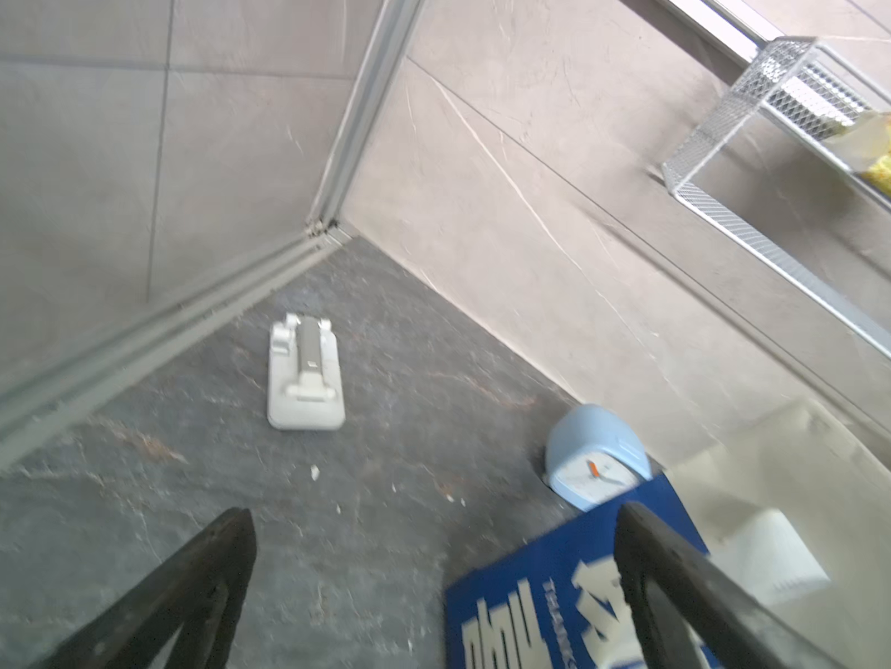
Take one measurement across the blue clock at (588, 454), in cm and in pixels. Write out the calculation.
Real size ≈ 10.3 cm
Opposite edges: (546, 476), (634, 432)
Apparent size = √((634 − 546)² + (476 − 432)²) = 98 px
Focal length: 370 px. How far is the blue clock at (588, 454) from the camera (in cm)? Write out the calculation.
Depth = focal length × real size / apparent size = 370 × 10.3 / 98 = 38.9 cm
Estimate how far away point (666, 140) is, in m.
0.436
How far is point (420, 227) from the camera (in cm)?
58.8
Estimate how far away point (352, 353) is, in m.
0.416
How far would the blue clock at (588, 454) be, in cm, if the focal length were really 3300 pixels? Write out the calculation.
Depth = focal length × real size / apparent size = 3300 × 10.3 / 98 = 346.8 cm
